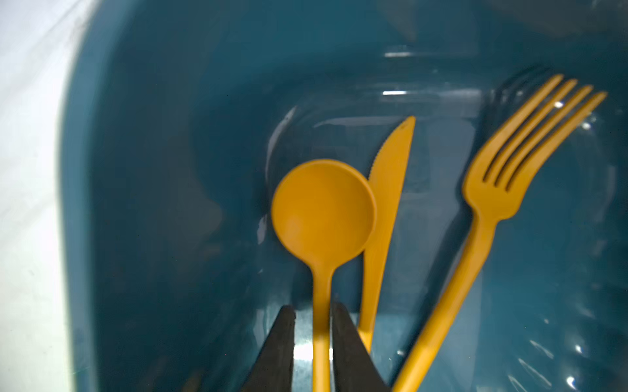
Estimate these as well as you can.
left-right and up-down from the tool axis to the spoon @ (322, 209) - 0.01 m to the right, 0.04 m up.
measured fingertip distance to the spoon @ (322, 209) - 0.05 m.
